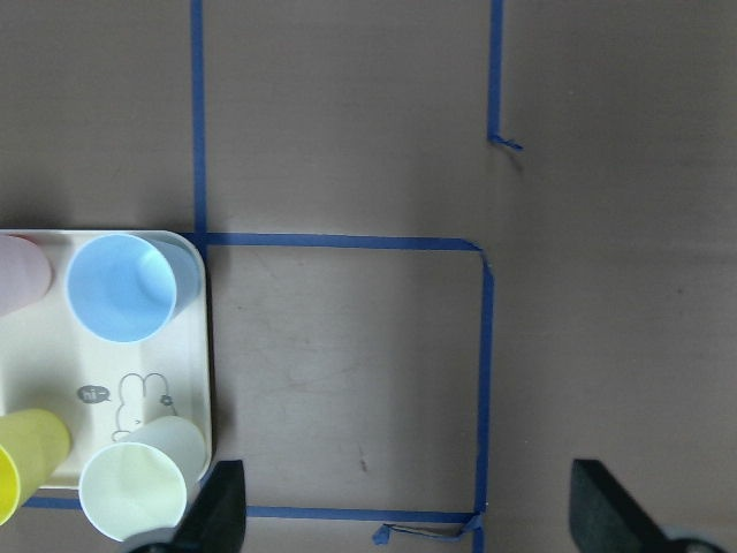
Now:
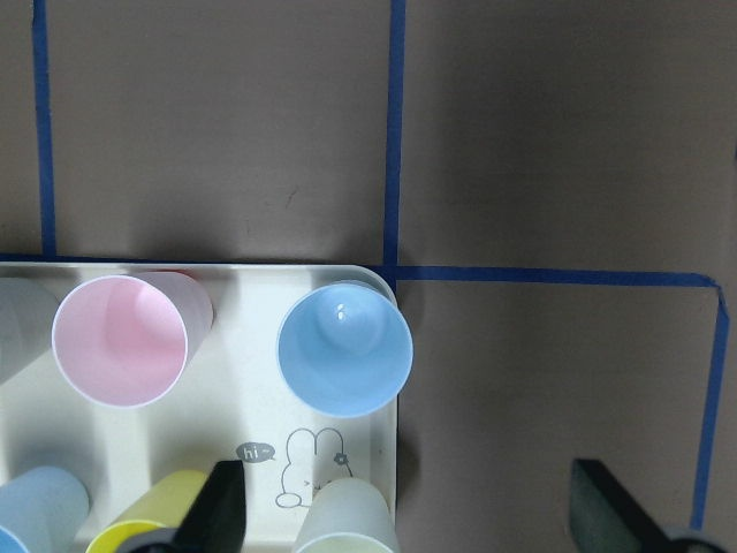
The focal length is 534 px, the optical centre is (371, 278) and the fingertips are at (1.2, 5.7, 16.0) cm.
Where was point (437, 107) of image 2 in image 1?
[233, 99]
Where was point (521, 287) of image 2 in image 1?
[312, 250]
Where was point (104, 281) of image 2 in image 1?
out of view
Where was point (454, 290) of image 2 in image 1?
[255, 253]
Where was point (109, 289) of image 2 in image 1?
out of view
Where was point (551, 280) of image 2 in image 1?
[338, 244]
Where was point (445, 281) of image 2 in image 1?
[246, 246]
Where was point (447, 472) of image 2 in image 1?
[258, 415]
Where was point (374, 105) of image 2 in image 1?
[181, 98]
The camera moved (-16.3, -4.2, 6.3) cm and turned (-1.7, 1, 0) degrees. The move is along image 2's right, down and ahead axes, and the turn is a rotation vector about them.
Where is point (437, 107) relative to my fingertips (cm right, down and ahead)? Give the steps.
In image 1: (233, 99)
Lens distortion: small
With the camera's turn undone = (233, 99) rotated by (1.7, -1, 0) degrees = (221, 80)
Disparity in x = 221 - 437 = -216 px
Pixels from centre = 221 - 371 = -150 px
Depth = (focal length × move right - pixels from centre × move ahead) / disparity = (534 × (-16.3) - (-150) × 6.3) / (-216) = (-8704.2 - (-945)) / (-216) = -7759.2 / (-216) = 35.9 cm
Right of the camera = (x - centre x) × depth / focal length = (437 - 371) × 35.9 / 534 = 4.4 cm
Down from the camera = (y - centre y) × depth / focal length = (107 - 278) × 35.9 / 534 = -11.5 cm
From the fingertips = (right, down, depth) - fingertips = (4.4, -11.5, 35.9) - (1.2, 5.7, 16.0) = (3.2, -17.2, 19.9) cm
Between the fingers? no
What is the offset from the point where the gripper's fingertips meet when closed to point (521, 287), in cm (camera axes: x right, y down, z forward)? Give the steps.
In image 1: (312, 250)
Lens distortion: small
With the camera's turn undone = (312, 250) rotated by (1.7, -1, 0) degrees = (302, 234)
Disparity in x = 302 - 521 = -219 px
Pixels from centre = 302 - 371 = -69 px
Depth = (focal length × move right - pixels from centre × move ahead) / disparity = (534 × (-16.3) - (-69) × 6.3) / (-219) = (-8704.2 - (-434.7)) / (-219) = -8269.5 / (-219) = 37.8 cm
Right of the camera = (x - centre x) × depth / focal length = (521 - 371) × 37.8 / 534 = 10.6 cm
Down from the camera = (y - centre y) × depth / focal length = (287 - 278) × 37.8 / 534 = 0.6 cm
From the fingertips = (right, down, depth) - fingertips = (10.6, 0.6, 37.8) - (1.2, 5.7, 16.0) = (9.4, -5.1, 21.8) cm
Between the fingers? no
